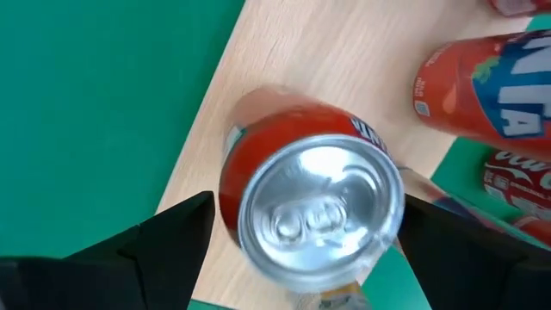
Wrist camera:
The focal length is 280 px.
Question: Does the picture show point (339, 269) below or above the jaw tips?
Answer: below

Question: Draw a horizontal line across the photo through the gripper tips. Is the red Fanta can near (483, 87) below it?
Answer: no

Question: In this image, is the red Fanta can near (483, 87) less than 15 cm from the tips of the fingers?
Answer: yes

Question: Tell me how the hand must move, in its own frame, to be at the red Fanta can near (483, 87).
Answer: 9.7 cm to the right, 3.9 cm up, 5.4 cm forward

